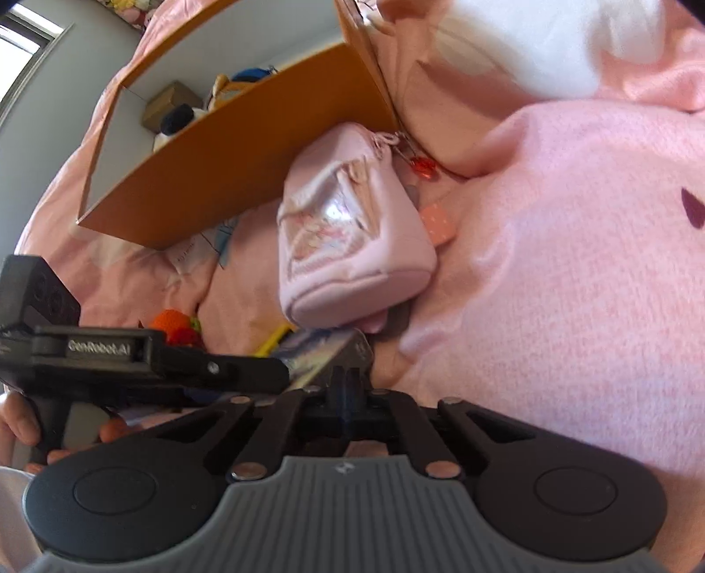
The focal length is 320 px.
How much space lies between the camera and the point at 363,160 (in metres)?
0.167

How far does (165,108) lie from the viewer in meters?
0.314

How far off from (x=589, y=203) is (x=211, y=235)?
314mm

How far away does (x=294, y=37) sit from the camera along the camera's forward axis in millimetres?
299

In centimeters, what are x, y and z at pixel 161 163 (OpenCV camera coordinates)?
(-13.5, -9.7, 20.0)

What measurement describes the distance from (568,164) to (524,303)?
0.245 ft

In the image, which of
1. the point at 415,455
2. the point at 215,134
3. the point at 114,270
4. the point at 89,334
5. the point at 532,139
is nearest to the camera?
the point at 415,455

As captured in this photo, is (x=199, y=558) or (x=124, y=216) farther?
(x=124, y=216)

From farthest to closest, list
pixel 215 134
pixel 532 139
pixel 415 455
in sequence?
pixel 215 134 > pixel 532 139 > pixel 415 455

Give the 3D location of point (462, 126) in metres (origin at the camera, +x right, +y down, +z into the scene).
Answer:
(0.080, -0.117, 0.196)

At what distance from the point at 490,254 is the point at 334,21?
1.112ft

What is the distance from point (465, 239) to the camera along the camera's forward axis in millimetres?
156

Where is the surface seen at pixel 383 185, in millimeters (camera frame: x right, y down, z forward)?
(18, -56, 158)

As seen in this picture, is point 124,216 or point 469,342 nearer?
point 469,342

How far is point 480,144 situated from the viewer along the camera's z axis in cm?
17.7

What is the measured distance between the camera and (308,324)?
0.187 meters

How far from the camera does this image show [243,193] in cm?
26.5

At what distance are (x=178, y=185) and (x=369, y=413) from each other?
9.25 inches

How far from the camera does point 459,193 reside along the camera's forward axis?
0.188 meters

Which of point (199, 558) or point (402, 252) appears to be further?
point (402, 252)

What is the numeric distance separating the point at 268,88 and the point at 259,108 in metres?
0.017

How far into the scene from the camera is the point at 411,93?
0.210 m

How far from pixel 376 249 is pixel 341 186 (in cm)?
4.6
